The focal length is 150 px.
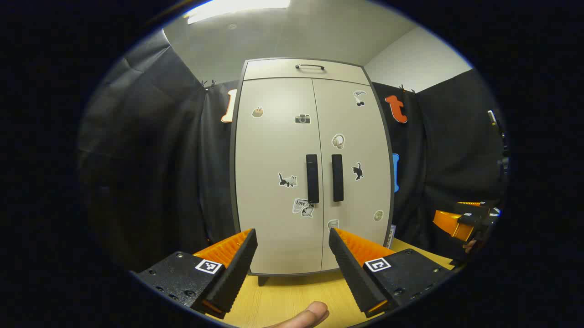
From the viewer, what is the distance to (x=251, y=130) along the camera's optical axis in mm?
396

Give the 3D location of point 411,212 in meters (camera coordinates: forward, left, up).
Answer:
(0.839, -0.988, -0.438)

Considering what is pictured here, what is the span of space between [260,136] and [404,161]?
40.85 inches

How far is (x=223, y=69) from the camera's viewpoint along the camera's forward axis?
86.8cm

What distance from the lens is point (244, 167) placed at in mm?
386

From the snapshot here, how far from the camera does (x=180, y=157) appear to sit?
0.617 meters

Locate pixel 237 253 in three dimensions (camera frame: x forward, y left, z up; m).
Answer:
(0.087, 0.042, -0.076)

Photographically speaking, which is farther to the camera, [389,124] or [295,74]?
[389,124]

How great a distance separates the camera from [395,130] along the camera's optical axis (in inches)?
33.81

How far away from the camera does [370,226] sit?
402 millimetres

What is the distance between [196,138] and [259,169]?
0.677 meters

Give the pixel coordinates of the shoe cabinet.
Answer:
(312,169)

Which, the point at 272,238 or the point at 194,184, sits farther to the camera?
the point at 194,184

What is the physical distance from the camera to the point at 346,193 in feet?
1.324

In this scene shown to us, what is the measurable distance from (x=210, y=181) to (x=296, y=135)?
2.225 feet

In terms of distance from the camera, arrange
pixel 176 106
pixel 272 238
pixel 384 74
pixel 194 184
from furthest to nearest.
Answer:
pixel 384 74, pixel 194 184, pixel 176 106, pixel 272 238

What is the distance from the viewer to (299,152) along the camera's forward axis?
1.316 ft

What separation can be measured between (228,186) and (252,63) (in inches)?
28.99
